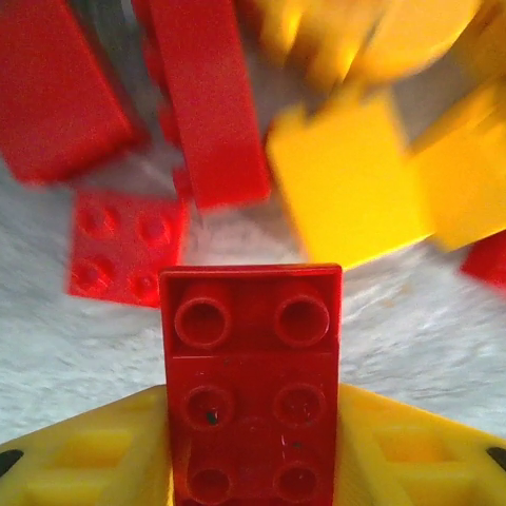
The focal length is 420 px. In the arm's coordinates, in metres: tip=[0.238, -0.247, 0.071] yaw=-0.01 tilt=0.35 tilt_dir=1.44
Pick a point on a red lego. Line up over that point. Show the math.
Red lego: pixel (251, 332)
Spot straight below the gripper: (251, 409)
Gap right in the image ≈ 0.000 m
Gap up in the image ≈ 0.022 m
Image right, in the arm's axes = (cos(yaw), sin(yaw)) = (cos(-0.01), sin(-0.01)) = (1.000, -0.010)
Image up, in the arm's axes = (-sin(yaw), cos(yaw)) = (0.010, 1.000)
Move = gap right × image right + gap up × image up = 0.000 × (1.000, -0.010) + 0.022 × (0.010, 1.000) = (0.000, 0.022) m
Goal = tip + move = (0.238, -0.247) + (0.000, 0.022) = (0.238, -0.225) m
Distance to move = √(0.000² + 0.022²) = 0.022 m
Lined up before moving (within 0.02 m)? 0.022 ≥ 0.02, so no
